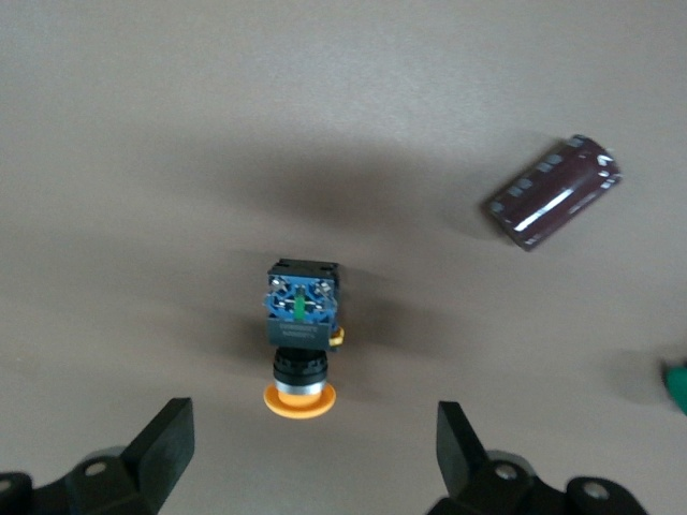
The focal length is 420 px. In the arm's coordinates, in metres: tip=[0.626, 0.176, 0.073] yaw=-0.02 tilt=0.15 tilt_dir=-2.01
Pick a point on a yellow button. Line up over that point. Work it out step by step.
Yellow button: pixel (300, 334)
Going straight down, the gripper lands at: (329, 353)
Offset right in the image ~ -0.014 m
Offset up in the image ~ 0.011 m
Image right, in the arm's axes = (cos(yaw), sin(yaw)) = (cos(-0.02), sin(-0.02)) = (1.000, -0.020)
Image up, in the arm's axes = (-sin(yaw), cos(yaw)) = (0.020, 1.000)
Move = offset right * image right + offset up * image up = -0.014 * (1.000, -0.020) + 0.011 * (0.020, 1.000) = (-0.014, 0.011) m
New position = tip + move = (0.626, 0.176) + (-0.014, 0.011) = (0.612, 0.187) m
Length of the move = sqrt((-0.014)**2 + 0.011**2) = 0.018 m
Lined up before moving (within 0.02 m)? 0.018 < 0.02, so yes
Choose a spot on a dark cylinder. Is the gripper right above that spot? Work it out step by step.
Dark cylinder: pixel (553, 192)
Going straight down, the gripper lands at: (329, 353)
Offset right in the image ~ 0.102 m
Offset up in the image ~ 0.080 m
Image right, in the arm's axes = (cos(yaw), sin(yaw)) = (cos(-0.02), sin(-0.02)) = (1.000, -0.020)
Image up, in the arm's axes = (-sin(yaw), cos(yaw)) = (0.020, 1.000)
Move = offset right * image right + offset up * image up = 0.102 * (1.000, -0.020) + 0.080 * (0.020, 1.000) = (0.104, 0.078) m
New position = tip + move = (0.626, 0.176) + (0.104, 0.078) = (0.730, 0.254) m
Length of the move = sqrt(0.104**2 + 0.078**2) = 0.130 m
Lined up (within 0.02 m)? 0.130 >= 0.02, so no
